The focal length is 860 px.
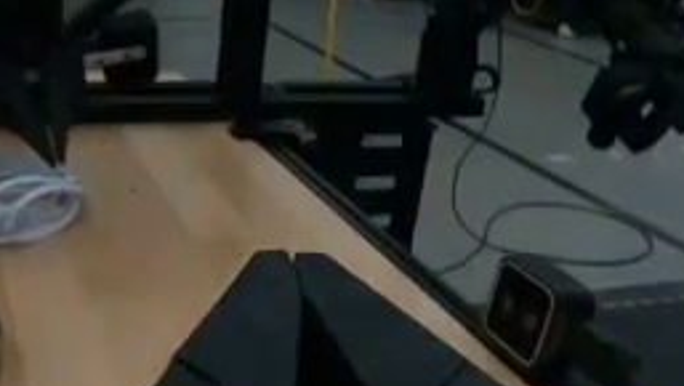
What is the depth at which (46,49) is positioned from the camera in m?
0.566

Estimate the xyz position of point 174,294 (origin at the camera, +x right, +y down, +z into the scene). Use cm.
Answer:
(-9.6, 5.7, 48.3)

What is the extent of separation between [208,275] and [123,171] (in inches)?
6.74

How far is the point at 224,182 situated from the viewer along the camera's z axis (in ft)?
2.137

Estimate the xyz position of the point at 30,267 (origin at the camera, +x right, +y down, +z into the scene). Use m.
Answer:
(-0.182, 0.044, 0.485)

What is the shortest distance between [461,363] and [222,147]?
65.6cm

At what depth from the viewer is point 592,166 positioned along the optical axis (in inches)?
117.32

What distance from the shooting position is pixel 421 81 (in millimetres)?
871

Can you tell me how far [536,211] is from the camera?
8.303 feet

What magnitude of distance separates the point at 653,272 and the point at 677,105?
1635 millimetres

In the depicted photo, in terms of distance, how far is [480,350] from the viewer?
0.480m

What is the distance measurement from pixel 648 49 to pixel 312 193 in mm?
301

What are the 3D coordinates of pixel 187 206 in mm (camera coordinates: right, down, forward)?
(-110, 9, 598)

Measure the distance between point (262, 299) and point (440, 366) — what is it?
22 mm

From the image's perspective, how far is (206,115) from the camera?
789mm

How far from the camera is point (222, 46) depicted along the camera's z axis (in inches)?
30.51

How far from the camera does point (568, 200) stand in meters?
2.659
